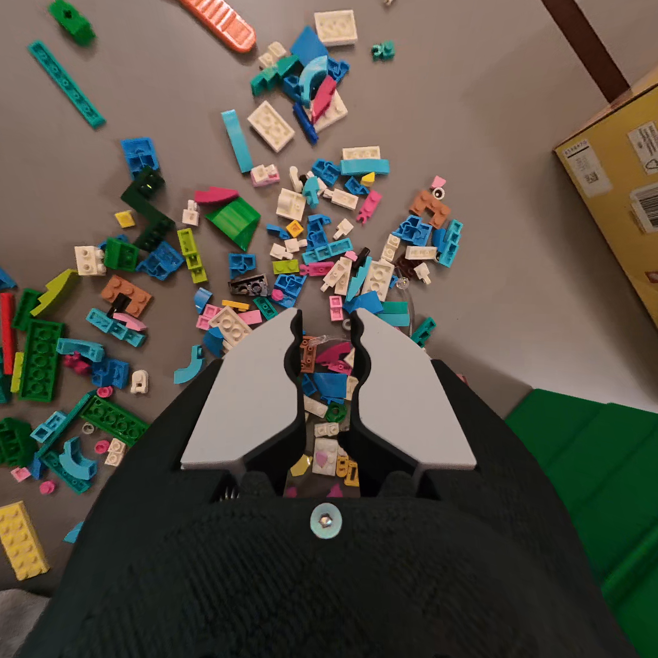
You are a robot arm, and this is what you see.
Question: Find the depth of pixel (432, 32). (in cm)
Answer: Maybe 17.9 centimeters.

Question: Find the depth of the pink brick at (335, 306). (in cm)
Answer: Maybe 18.2 centimeters.

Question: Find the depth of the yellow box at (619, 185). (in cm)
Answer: Maybe 17.7 centimeters.

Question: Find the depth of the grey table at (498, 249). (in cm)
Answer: Maybe 19.8 centimeters.

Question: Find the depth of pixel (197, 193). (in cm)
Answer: Maybe 16.3 centimeters.

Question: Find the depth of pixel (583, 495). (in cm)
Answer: Maybe 13.4 centimeters.

